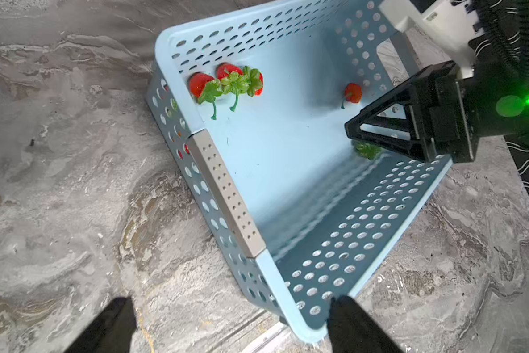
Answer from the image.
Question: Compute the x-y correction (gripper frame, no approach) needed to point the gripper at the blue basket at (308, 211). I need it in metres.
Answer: Right 0.078 m, down 0.113 m.

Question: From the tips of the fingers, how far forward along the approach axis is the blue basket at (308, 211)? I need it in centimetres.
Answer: 19.3 cm.

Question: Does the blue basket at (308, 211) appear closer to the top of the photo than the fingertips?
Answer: Yes.

